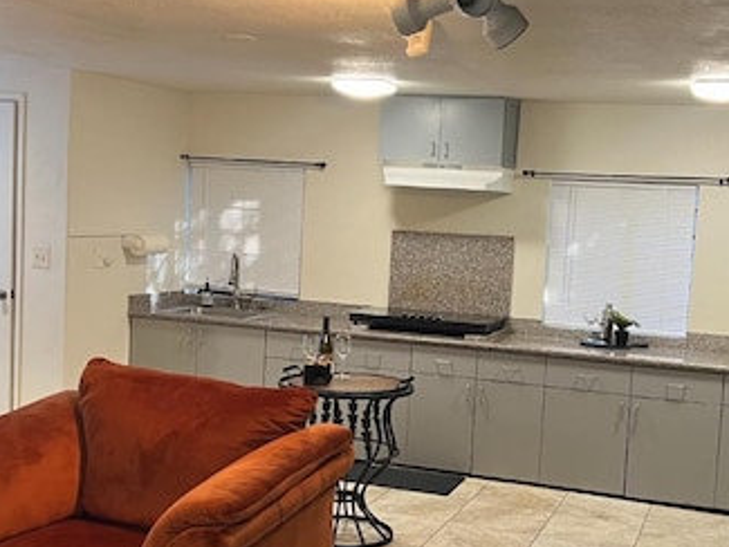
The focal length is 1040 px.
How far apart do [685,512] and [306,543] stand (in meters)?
2.89

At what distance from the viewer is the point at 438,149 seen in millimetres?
6223

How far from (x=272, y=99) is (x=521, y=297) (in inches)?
82.7

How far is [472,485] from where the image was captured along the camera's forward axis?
227 inches

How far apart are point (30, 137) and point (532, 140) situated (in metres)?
2.95

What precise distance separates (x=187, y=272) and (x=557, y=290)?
8.44ft

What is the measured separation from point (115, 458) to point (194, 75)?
3.07 meters

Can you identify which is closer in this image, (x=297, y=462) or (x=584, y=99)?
(x=297, y=462)

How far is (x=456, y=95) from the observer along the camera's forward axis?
6.18 meters

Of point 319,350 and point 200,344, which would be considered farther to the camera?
point 200,344

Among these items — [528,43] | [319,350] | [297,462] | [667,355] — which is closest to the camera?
[297,462]

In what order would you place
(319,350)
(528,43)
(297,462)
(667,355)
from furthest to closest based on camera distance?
(667,355) > (319,350) > (528,43) > (297,462)

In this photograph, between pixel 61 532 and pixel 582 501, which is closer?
pixel 61 532

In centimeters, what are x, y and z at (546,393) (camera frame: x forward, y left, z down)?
(572, -101, 67)

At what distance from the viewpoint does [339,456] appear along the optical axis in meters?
3.39

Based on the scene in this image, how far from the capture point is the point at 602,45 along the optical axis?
4026mm

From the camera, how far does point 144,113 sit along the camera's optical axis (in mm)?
6699

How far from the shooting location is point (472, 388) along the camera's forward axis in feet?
19.3

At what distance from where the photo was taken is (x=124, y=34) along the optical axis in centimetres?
447

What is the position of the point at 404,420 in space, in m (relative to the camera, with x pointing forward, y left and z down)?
(6.08, -0.24, 0.86)

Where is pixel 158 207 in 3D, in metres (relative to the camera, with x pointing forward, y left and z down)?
(6.92, 1.35, -0.43)

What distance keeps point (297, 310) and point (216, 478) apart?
4.07 metres

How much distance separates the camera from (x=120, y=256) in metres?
6.56
